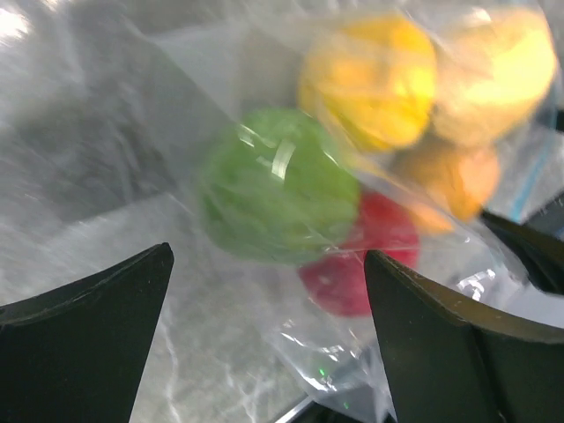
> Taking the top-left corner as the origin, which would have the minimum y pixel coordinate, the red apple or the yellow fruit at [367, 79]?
the yellow fruit
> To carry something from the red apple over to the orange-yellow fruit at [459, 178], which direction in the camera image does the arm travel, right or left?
right
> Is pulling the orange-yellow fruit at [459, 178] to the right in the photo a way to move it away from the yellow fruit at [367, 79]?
yes
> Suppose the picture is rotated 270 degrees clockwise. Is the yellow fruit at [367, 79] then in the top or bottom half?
top
